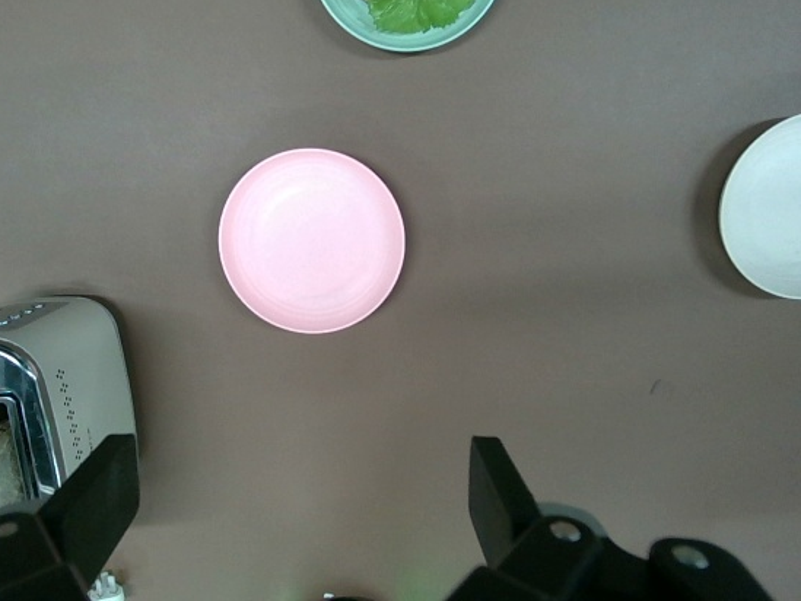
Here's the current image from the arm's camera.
Input: Estimate the real-world distance between the pink plate at pixel (311, 239) and the beige plate at pixel (769, 207). (Unit: millimetres) Leave out the unit.
Output: 486
Input: The pink plate at pixel (311, 239) — depth (millimetres)? Leave out the unit.
Output: 623
Input: how wide the pink plate at pixel (311, 239) is (millimetres)? Leave out the unit.
Output: 202
Input: Guess how far the beige plate at pixel (769, 207) is from the lens. (Unit: millimetres) Leave out the unit.
Output: 590
